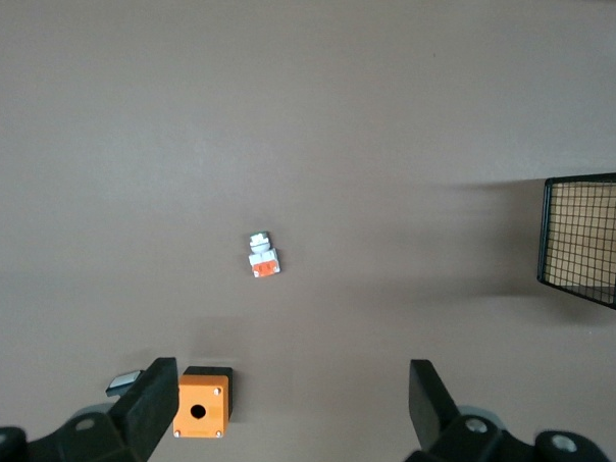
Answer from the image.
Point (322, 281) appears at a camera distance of 60 cm.
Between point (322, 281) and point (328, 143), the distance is 21 cm.
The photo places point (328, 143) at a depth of 58 cm.
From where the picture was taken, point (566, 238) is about 54 cm away.
